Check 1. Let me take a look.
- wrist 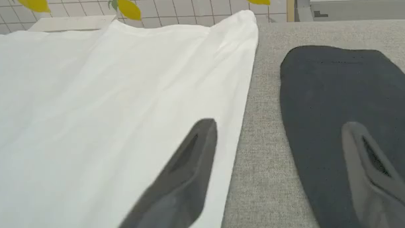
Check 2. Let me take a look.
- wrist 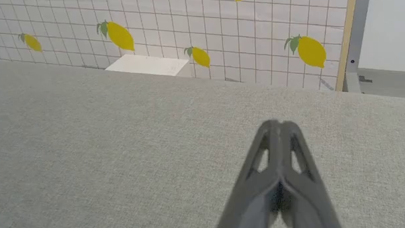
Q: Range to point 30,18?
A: About 46.0 in from the camera.
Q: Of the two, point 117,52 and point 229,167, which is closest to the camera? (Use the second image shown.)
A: Point 229,167 is nearer the lens.
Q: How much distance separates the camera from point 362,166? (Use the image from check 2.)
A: Estimated at 10.9 in.
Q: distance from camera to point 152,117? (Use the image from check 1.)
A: Around 9.2 in.
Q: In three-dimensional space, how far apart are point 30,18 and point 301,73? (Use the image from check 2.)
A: Straight line: 35.5 in.
